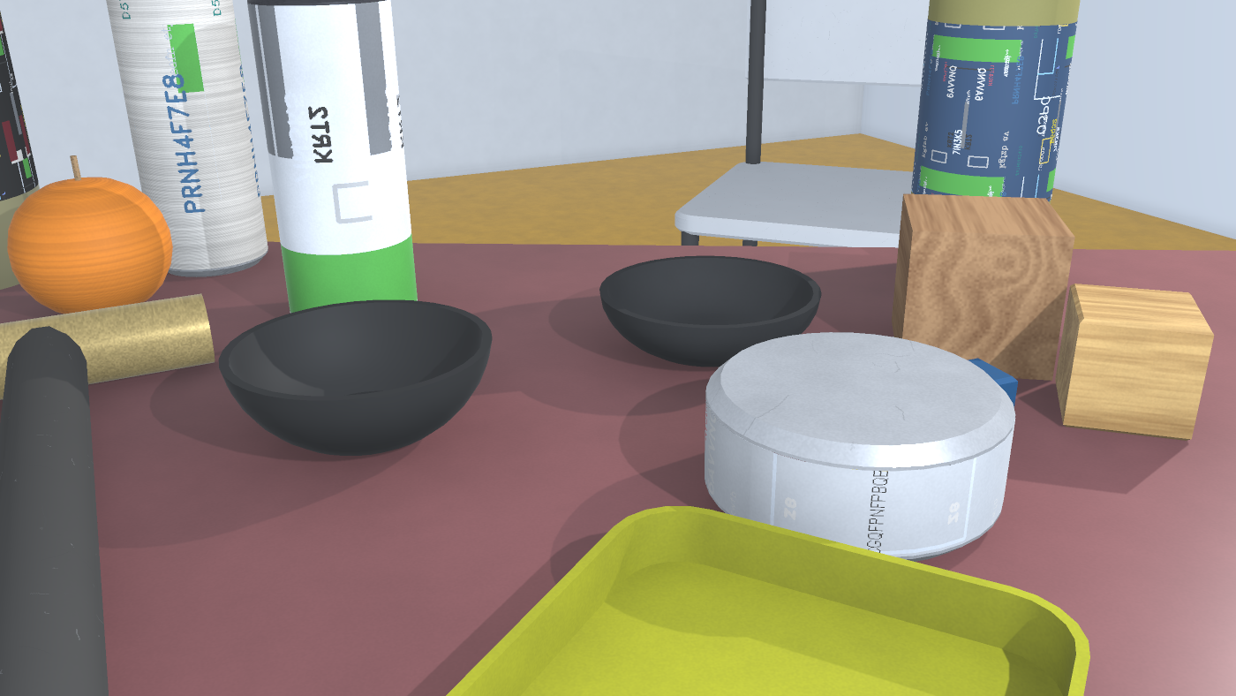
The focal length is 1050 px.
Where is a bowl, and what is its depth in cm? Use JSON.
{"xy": [707, 304], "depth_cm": 43.7}
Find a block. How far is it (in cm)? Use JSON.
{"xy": [1132, 361], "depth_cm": 33.1}
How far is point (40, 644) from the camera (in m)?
0.208
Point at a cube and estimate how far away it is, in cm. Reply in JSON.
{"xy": [983, 279], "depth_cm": 37.1}
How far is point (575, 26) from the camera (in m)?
3.908
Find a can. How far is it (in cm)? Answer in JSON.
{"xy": [859, 442], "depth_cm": 26.2}
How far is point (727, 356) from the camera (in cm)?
37.5
